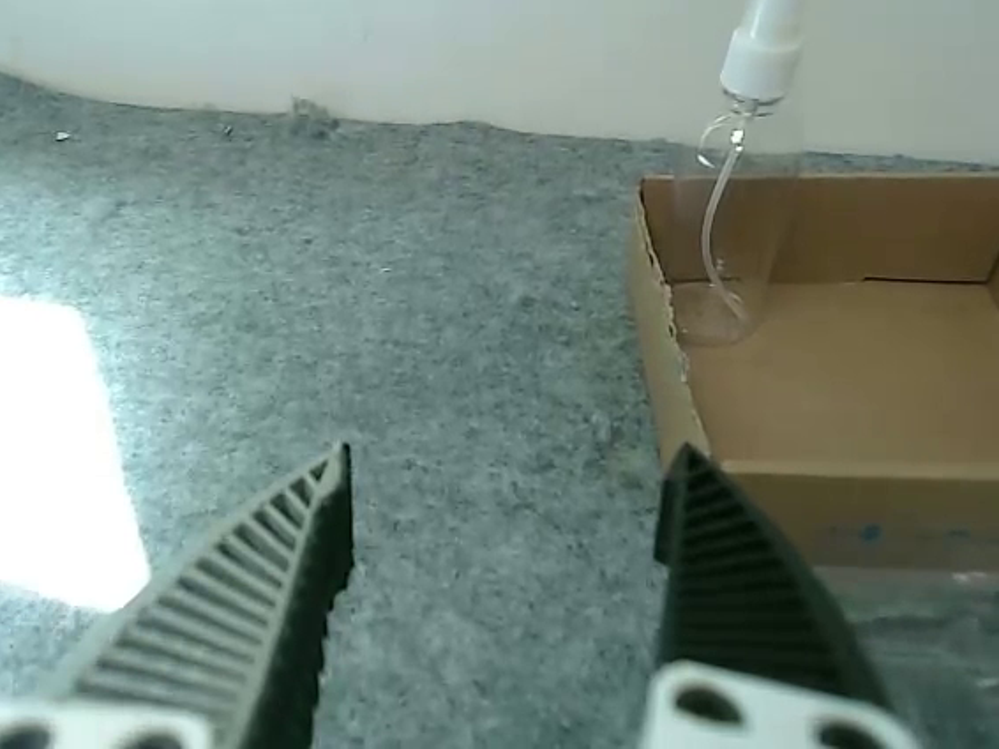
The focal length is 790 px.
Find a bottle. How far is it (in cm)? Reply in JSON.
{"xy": [735, 182], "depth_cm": 35.4}
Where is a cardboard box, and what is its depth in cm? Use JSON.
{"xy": [851, 414], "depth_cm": 36.6}
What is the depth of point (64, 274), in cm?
46.5
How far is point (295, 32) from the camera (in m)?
0.607
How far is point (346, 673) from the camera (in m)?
0.281
